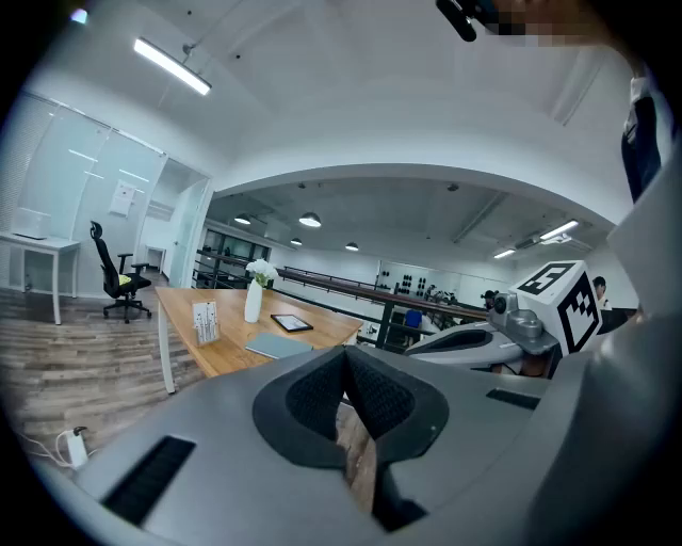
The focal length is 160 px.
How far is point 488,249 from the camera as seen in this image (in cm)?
483.0

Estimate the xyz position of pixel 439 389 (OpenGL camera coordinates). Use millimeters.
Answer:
(42, -51, -54)

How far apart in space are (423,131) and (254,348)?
2.19 meters

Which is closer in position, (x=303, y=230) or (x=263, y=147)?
(x=263, y=147)

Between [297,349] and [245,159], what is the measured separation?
3.46 m

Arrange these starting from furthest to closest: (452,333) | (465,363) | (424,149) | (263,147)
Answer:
(263,147)
(424,149)
(452,333)
(465,363)

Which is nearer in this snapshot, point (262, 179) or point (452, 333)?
point (452, 333)

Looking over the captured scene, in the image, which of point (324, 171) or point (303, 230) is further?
point (303, 230)

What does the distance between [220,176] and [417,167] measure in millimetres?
3637

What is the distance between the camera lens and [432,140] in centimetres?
120.3

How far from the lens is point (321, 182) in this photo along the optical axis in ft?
11.88

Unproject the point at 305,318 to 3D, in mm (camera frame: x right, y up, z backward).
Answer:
(-227, -297, -966)

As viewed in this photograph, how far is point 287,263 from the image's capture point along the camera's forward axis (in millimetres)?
6264

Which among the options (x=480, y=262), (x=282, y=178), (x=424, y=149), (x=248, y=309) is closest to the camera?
(x=248, y=309)

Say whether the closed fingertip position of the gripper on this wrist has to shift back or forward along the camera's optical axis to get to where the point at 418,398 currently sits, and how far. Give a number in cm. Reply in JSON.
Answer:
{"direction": "back", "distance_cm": 5.9}

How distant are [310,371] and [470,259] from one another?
271.67 inches

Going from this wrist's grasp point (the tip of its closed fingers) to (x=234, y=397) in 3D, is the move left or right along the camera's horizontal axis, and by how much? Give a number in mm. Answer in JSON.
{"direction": "left", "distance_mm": 51}

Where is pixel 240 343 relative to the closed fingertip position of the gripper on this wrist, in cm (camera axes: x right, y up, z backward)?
(-36.8, -20.7, -37.8)

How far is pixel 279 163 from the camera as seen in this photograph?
195.0cm

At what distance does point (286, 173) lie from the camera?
185.3cm

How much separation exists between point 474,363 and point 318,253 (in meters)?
6.15

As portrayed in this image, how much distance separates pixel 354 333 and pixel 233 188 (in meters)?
3.16

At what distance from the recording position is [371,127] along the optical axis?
1465mm

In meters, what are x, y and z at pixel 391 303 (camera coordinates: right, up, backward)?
(0.399, -0.261, -1.241)

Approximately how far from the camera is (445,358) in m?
0.11

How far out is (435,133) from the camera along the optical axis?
119.3 centimetres

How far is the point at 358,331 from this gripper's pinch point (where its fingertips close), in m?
1.02
